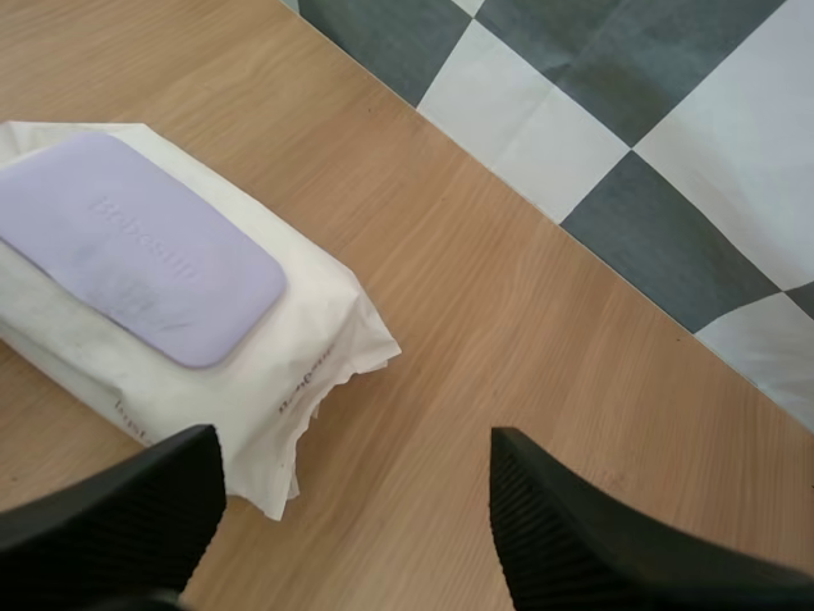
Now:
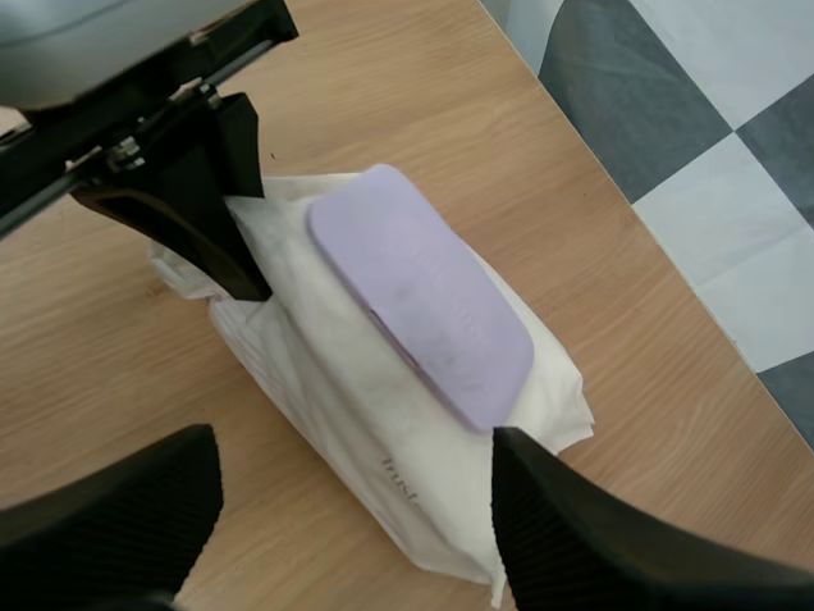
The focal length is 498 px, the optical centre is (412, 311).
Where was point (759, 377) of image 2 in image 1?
[562, 226]
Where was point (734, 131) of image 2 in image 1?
[473, 17]
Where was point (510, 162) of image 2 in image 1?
[289, 96]
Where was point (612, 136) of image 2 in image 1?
[378, 49]
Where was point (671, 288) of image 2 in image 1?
[470, 173]
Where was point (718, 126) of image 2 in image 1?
[460, 16]
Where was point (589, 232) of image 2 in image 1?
[383, 142]
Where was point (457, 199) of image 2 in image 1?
[246, 143]
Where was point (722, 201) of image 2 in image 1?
[485, 83]
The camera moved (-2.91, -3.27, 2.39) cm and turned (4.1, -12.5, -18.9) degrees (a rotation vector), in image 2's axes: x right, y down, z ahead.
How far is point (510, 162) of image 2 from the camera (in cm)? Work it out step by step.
Match in image 1: (289, 96)
Lens distortion: small
Corrected for the turn = (289, 96) rotated by (-4.1, 12.5, 18.9) degrees = (467, 130)
Shift in x = 467 - 510 = -43 px
Pixels from centre = 467 - 412 = 55 px
Depth = (focal length × move right - pixels from centre × move ahead) / shift = (498 × (-2.91) - 55 × 2.39) / (-43) = (-1449.18 - 131.45) / (-43) = -1580.63 / (-43) = 36.8 cm
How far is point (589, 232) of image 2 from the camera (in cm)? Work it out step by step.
Match in image 1: (383, 142)
Lens distortion: small
Corrected for the turn = (383, 142) rotated by (-4.1, 12.5, 18.9) degrees = (541, 195)
Shift in x = 541 - 589 = -48 px
Pixels from centre = 541 - 412 = 129 px
Depth = (focal length × move right - pixels from centre × move ahead) / shift = (498 × (-2.91) - 129 × 2.39) / (-48) = (-1449.18 - 308.31) / (-48) = -1757.49 / (-48) = 36.6 cm
